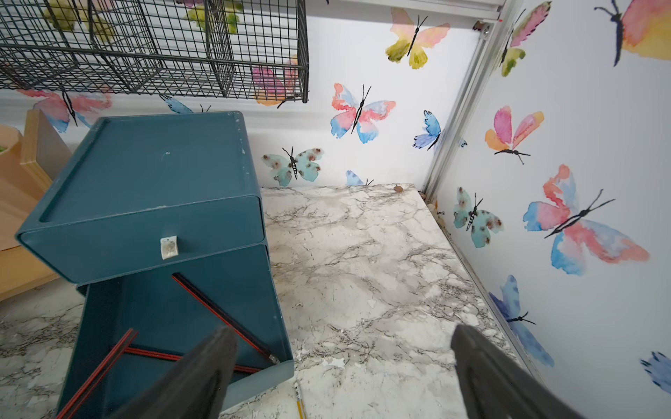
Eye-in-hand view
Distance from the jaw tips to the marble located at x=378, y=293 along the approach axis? About 25.7 centimeters.
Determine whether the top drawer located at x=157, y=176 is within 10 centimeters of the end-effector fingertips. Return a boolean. False
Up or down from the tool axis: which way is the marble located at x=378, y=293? You'd move down.
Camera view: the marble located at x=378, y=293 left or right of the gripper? That's right.
